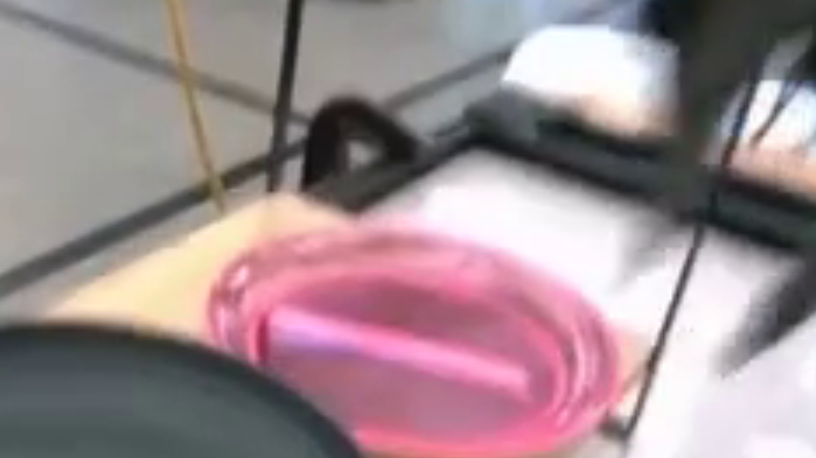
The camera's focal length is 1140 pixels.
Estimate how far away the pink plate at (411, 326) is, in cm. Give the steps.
Physical span ≈ 15.9 cm
Edge pixels: (216, 291), (618, 401)
Apparent span = √((618 - 216)² + (401 - 291)²) = 417 px
Depth = focal length · physical span / apparent span = 1140 · 15.9 / 417 = 43.5 cm
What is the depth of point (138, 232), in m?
2.362
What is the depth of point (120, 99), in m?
2.916
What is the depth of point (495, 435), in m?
0.390
